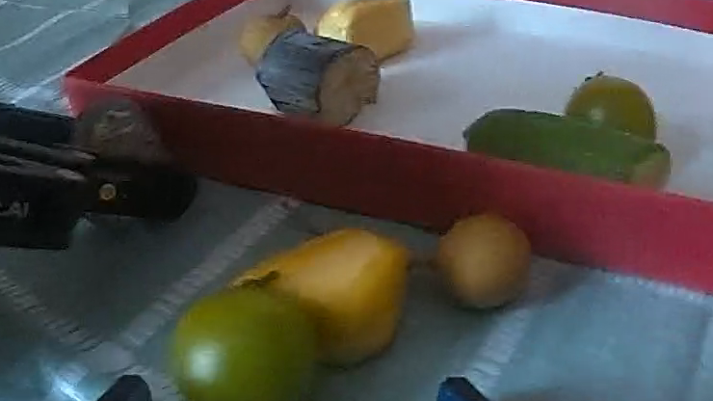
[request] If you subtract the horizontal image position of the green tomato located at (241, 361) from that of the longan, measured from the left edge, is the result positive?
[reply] Yes.
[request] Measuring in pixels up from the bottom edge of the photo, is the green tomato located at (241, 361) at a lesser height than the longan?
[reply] Yes.
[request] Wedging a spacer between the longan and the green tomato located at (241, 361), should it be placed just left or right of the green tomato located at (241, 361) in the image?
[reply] Right.
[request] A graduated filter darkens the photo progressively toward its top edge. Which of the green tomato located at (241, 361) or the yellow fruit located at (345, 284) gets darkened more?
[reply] The yellow fruit.
